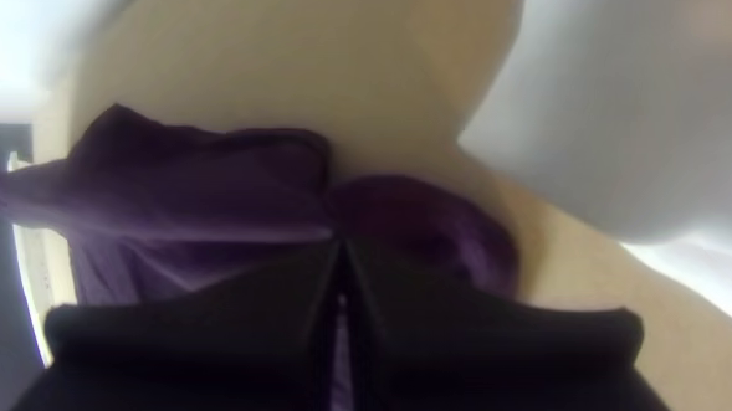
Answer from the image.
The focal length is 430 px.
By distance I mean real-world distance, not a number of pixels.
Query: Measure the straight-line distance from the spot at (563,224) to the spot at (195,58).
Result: 276 millimetres
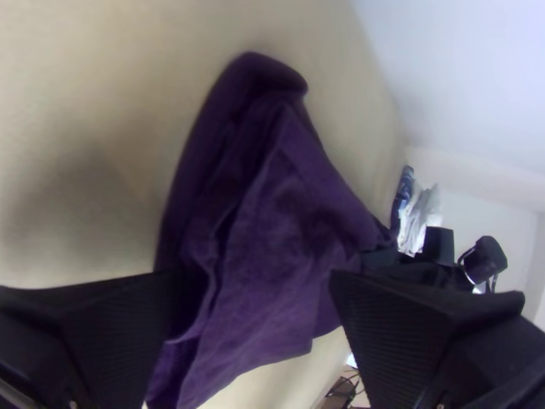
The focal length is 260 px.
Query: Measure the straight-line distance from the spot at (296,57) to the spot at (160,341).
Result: 186 millimetres
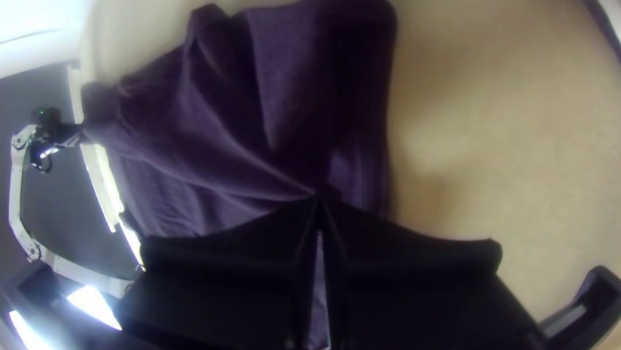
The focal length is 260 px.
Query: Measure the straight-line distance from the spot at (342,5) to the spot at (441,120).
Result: 76 millimetres
